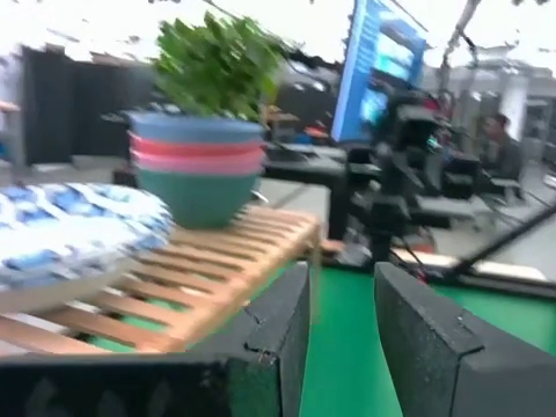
Point (239, 48) sits 59 centimeters from the camera.
Of point (97, 67) and point (393, 317), nearest the camera position is point (393, 317).
The 3D distance between point (239, 48) and point (393, 317) comes to 58 centimeters.
In the real scene, point (265, 155) and point (79, 96) are separated by 465 centimeters, point to point.
Measured from the camera, point (341, 87) is 96 centimeters away.
